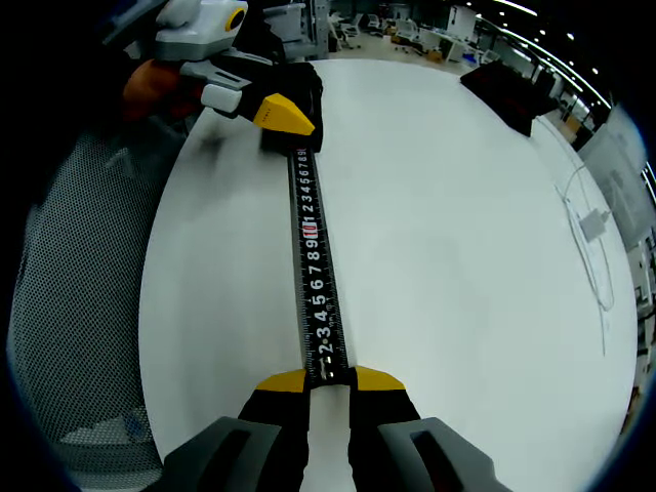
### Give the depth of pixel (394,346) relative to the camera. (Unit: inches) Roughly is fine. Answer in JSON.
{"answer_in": 5}

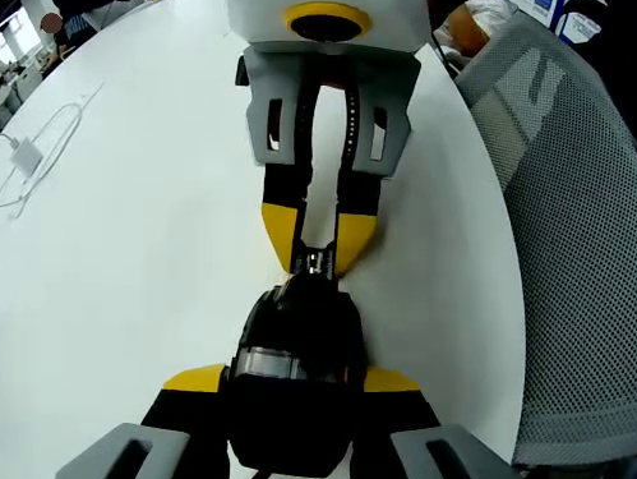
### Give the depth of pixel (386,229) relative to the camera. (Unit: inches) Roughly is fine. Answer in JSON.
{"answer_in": 8}

